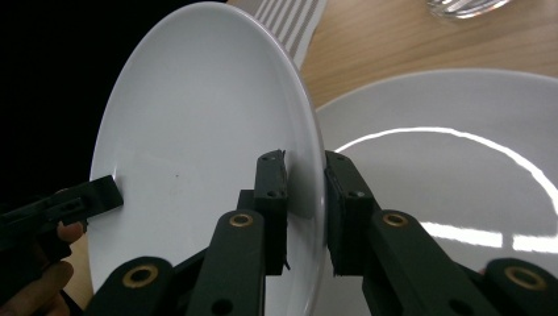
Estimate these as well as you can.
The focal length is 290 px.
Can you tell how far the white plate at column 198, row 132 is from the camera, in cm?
Its depth is about 17.6 centimetres.

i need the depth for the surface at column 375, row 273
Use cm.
Close to 6.9 centimetres.

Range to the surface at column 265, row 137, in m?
Estimated at 0.129 metres.

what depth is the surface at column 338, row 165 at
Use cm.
That's 8.9 centimetres.

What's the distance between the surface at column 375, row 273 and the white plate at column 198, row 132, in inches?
Looks like 5.4 inches.

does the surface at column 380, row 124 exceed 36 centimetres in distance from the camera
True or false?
false

